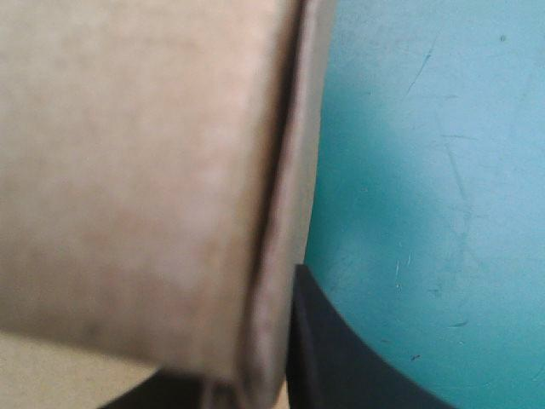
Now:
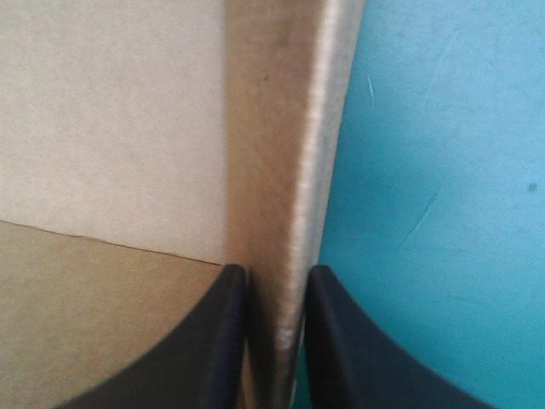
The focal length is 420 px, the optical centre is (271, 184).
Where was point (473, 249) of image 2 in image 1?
[460, 90]
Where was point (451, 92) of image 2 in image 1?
out of view
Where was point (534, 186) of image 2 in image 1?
[503, 33]
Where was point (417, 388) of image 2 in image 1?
on the gripper
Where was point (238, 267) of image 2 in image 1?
on the gripper
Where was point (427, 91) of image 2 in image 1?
out of view
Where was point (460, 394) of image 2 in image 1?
on the gripper
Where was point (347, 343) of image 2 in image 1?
on the gripper
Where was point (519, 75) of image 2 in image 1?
out of view
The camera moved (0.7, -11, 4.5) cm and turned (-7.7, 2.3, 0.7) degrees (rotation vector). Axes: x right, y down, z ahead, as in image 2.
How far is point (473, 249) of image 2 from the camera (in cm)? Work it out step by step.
In image 1: (460, 90)
Lens distortion: small
Corrected for the turn = (460, 90) rotated by (7.7, -2.3, -0.7) degrees = (446, 28)
Shift in y = 28 - 249 = -221 px
Pixels from centre = 28 - 184 = -156 px
Depth = (focal length × move down - pixels from centre × move ahead) / shift = (420 × (-11) - (-156) × 4.5) / (-221) = (-4620 - (-702)) / (-221) = -3918 / (-221) = 17.7 cm
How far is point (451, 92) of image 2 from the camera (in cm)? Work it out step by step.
In image 1: out of view, so can't triangulate
Depth ≈ 16.6 cm
